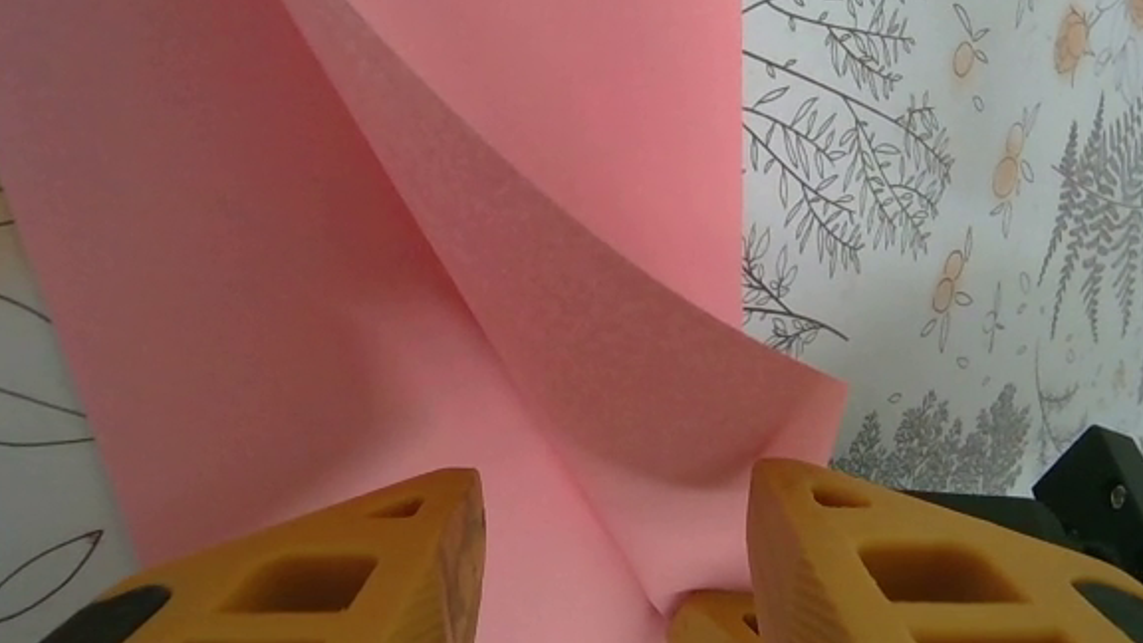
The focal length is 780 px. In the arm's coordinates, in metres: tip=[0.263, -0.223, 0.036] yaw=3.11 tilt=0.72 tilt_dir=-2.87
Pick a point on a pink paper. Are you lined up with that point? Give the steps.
Pink paper: at (266, 380)
Spot straight below the gripper: (497, 418)
Offset right in the picture ≈ -0.031 m
Offset up in the picture ≈ 0.016 m
Picture right, in the arm's axes = (cos(yaw), sin(yaw)) = (cos(3.11), sin(3.11)) = (-1.000, 0.032)
Picture up, in the arm's axes = (-sin(yaw), cos(yaw)) = (-0.032, -1.000)
Move = offset right × picture right + offset up × picture up = -0.031 × (-1.000, 0.032) + 0.016 × (-0.032, -1.000) = (0.030, -0.017) m
Target = tip + move = (0.263, -0.223) + (0.030, -0.017) = (0.293, -0.240) m
Distance to move = √(0.030² + (-0.017)²) = 0.034 m
Lined up (within 0.02 m)? 0.034 ≥ 0.02, so no
